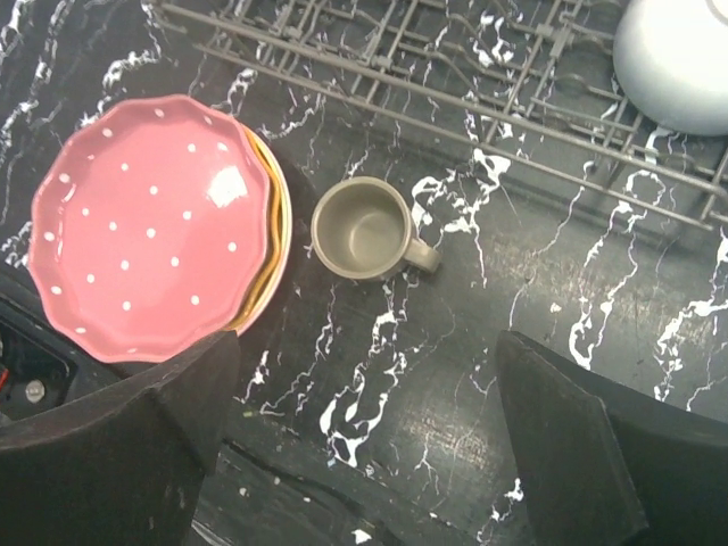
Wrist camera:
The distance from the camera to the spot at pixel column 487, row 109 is 32.4 cm.
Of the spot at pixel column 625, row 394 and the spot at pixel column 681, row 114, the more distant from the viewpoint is the spot at pixel column 681, row 114.
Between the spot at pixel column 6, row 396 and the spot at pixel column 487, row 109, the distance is 47.4 cm.
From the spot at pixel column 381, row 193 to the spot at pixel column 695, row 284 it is 20.9 cm.
